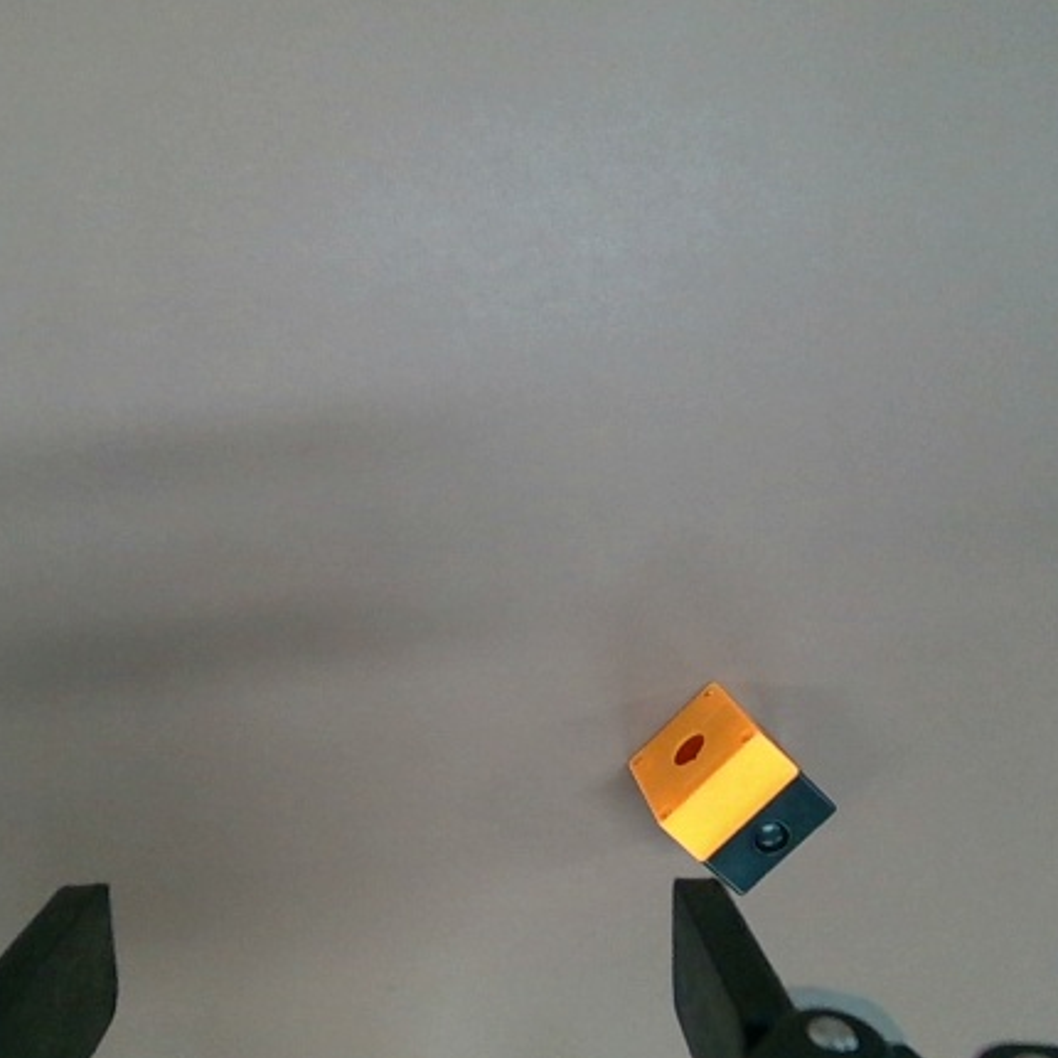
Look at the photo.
| the orange-yellow button span across | 70mm |
